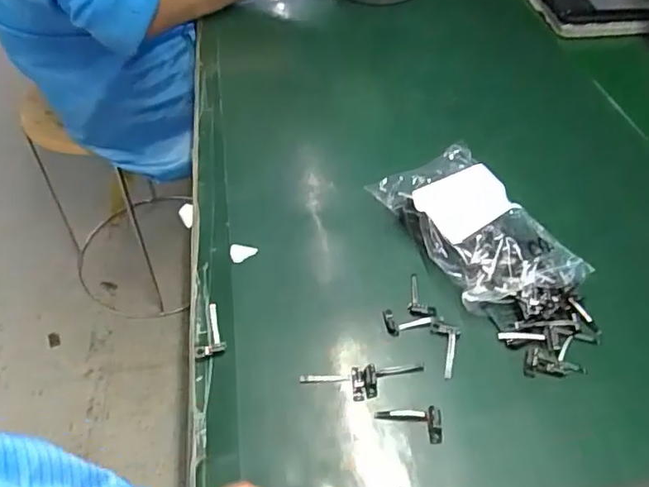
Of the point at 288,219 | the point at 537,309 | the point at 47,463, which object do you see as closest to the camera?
the point at 47,463

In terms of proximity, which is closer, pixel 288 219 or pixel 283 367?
pixel 283 367

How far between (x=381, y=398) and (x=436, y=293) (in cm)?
8.4

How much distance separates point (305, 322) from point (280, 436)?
7.3 centimetres

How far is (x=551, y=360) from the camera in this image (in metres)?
0.33

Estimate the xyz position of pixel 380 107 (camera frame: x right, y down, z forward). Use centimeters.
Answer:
(7.0, -16.9, 68.1)

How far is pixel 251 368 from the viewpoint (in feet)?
1.11

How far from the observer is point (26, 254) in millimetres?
1374

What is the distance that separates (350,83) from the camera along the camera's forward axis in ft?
2.19

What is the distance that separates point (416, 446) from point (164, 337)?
990mm

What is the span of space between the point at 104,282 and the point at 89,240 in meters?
0.12

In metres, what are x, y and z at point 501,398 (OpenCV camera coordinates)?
(0.102, 0.089, 0.321)

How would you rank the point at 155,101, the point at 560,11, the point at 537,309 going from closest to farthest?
the point at 537,309 < the point at 560,11 < the point at 155,101

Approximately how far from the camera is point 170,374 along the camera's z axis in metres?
1.14

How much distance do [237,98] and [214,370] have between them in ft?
1.39

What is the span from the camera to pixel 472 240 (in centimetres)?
37.3

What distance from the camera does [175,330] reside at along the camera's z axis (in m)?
1.22

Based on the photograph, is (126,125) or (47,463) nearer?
(47,463)

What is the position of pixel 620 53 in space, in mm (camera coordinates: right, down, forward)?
(345, -221, 622)

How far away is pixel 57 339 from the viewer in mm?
1209

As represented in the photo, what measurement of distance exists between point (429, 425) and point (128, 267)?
45.53 inches

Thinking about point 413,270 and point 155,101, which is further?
point 155,101

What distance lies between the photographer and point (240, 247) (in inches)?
15.70
